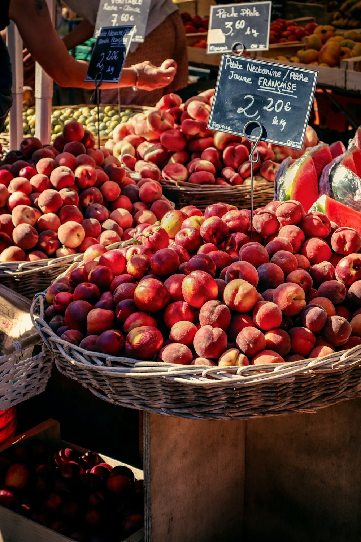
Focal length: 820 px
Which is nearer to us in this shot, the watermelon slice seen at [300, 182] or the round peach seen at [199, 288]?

the round peach

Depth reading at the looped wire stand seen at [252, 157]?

approx. 1.67 m

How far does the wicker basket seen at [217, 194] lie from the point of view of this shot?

approx. 2.35 m

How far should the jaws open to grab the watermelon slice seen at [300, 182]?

approx. 0.09 m

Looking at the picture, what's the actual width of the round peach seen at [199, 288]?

approx. 0.06 m

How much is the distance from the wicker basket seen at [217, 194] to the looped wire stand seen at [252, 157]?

approx. 0.67 m

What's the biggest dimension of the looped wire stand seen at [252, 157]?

approx. 0.25 m

